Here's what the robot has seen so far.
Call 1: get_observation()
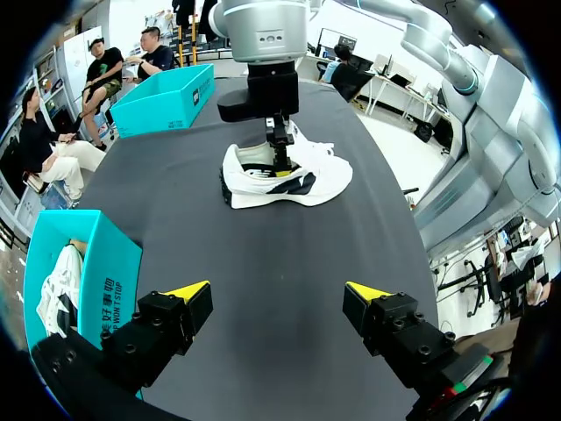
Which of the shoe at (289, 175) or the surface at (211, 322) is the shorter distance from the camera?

The surface at (211, 322).

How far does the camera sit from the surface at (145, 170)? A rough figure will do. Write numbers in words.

Three hundred eighty-four millimetres.

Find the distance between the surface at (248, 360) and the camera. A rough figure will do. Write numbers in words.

Two hundred twenty millimetres.

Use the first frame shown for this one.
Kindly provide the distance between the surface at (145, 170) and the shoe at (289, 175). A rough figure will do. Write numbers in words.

Three hundred seventy-nine millimetres.

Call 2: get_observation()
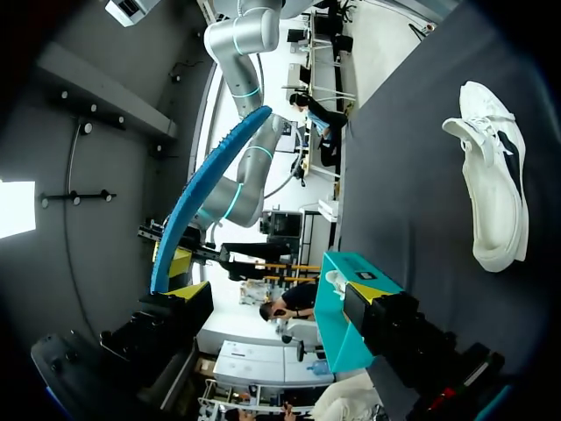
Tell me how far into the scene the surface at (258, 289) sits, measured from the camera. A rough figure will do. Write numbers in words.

Three thousand four hundred nine millimetres.

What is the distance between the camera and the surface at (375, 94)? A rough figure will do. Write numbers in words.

Five hundred thirty-three millimetres.

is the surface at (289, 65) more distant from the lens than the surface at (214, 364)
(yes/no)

Yes.

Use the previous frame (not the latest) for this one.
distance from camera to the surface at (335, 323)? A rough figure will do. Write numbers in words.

Two hundred sixty-nine millimetres.

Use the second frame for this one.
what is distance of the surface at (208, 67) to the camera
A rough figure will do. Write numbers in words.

Two thousand six hundred fifty-two millimetres.

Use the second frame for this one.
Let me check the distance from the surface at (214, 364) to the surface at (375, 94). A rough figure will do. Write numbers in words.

Three thousand seven hundred forty-two millimetres.

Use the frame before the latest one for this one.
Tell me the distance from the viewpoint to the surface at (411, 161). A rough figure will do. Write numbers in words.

One thousand nine hundred sixty-eight millimetres.

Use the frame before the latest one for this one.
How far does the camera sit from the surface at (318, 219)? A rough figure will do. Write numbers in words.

Three hundred seventy-four millimetres.

